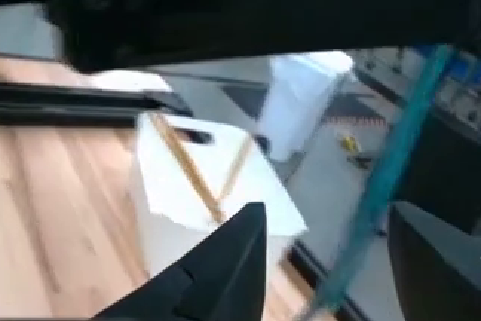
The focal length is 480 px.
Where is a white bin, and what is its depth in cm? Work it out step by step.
Location: (308, 73)
Edges: (270, 84), (323, 115)
Span in pixels = sqrt((323 - 270)**2 + (115 - 84)**2) = 61 px
Actual span ~ 30.6 cm
Distance = focal length * actual span / span in pixels = 480 * 30.6 / 61 = 240.8 cm
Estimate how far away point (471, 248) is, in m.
0.081
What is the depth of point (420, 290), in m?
0.088
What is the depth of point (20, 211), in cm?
44.9
